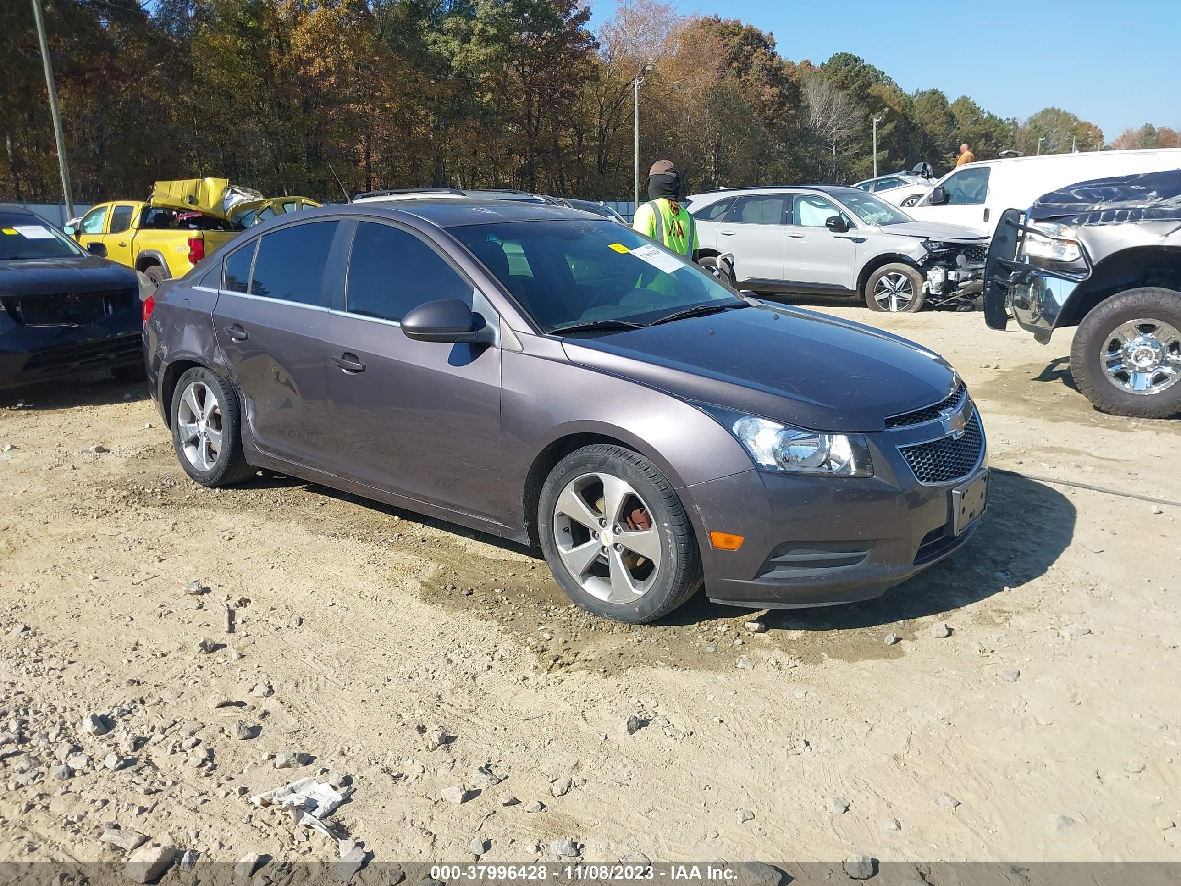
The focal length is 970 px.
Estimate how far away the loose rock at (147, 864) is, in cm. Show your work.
Edges: (126, 863), (172, 863)
Physical size ≈ 12.0 cm
Apparent size = 172 - 126 = 46 px
Depth = focal length × physical size / apparent size = 970 × 12.0 / 46 = 253.0 cm
